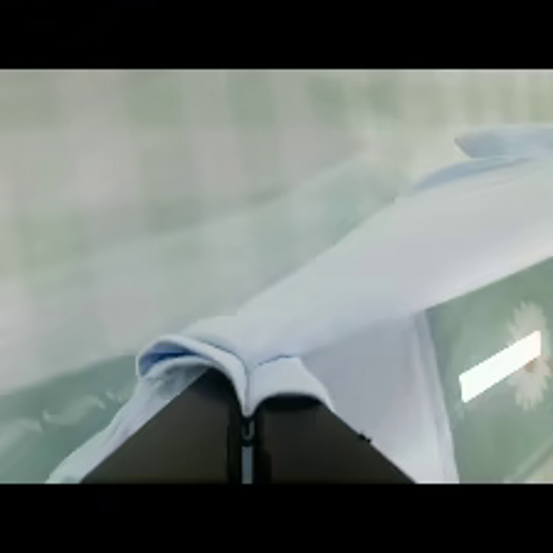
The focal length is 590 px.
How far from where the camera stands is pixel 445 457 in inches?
21.44

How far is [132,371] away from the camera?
0.328 meters

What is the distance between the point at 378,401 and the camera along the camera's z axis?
1.569ft

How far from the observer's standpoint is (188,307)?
0.356 meters

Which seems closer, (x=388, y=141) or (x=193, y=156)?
(x=193, y=156)

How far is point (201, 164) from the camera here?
0.368 m

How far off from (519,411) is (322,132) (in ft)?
1.316

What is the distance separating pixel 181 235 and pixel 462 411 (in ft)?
1.167

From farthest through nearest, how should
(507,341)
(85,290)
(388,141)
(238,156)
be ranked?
(507,341)
(388,141)
(238,156)
(85,290)

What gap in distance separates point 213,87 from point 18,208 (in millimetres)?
153

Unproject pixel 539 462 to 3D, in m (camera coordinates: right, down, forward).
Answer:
(0.321, 0.201, 0.676)

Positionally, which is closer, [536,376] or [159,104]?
[159,104]

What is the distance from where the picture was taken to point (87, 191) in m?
0.315

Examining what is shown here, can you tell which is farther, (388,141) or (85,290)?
(388,141)

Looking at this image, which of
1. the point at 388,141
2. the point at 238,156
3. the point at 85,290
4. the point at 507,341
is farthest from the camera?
the point at 507,341

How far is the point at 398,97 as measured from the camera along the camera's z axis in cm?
51.5

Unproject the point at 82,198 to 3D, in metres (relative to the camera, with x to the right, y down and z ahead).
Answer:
(-0.092, -0.046, 0.313)

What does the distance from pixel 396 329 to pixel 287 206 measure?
0.156m

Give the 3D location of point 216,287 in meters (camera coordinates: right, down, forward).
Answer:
(-0.026, 0.001, 0.371)

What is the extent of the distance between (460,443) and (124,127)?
1.396 ft

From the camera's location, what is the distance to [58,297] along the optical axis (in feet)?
0.989

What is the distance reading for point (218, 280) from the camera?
1.221 ft

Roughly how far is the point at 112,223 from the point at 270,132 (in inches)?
5.61
